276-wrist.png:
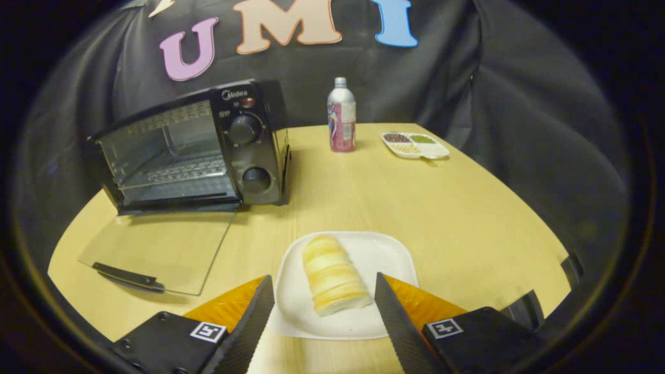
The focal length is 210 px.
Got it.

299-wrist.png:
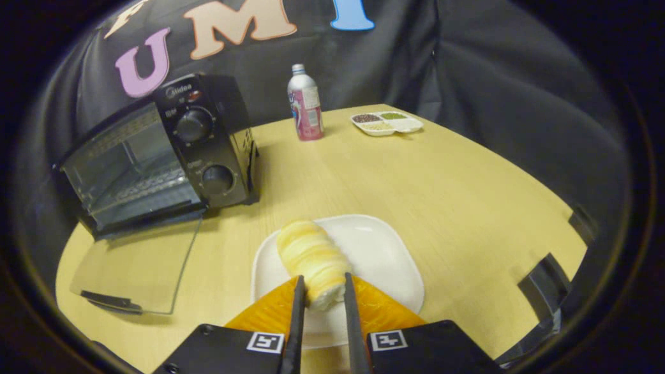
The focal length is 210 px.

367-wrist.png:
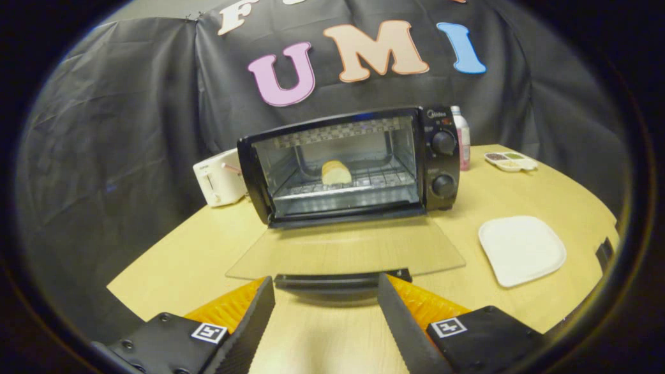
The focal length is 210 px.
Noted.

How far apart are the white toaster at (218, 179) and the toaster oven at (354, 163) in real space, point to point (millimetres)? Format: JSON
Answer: {"value_mm": 398}
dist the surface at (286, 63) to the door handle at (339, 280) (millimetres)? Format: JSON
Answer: {"value_mm": 906}
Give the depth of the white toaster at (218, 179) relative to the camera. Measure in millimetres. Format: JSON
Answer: {"value_mm": 561}
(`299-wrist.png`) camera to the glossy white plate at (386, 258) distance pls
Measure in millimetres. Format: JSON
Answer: {"value_mm": 174}
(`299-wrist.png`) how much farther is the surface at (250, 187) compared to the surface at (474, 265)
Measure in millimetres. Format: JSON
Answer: {"value_mm": 106}
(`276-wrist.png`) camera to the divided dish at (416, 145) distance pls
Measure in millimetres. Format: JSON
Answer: {"value_mm": 485}
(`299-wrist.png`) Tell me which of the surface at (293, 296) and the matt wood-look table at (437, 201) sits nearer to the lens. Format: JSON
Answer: {"value": "surface at (293, 296)"}
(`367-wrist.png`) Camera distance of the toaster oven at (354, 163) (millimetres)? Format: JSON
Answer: {"value_mm": 530}
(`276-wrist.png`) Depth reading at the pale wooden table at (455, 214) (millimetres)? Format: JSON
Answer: {"value_mm": 281}
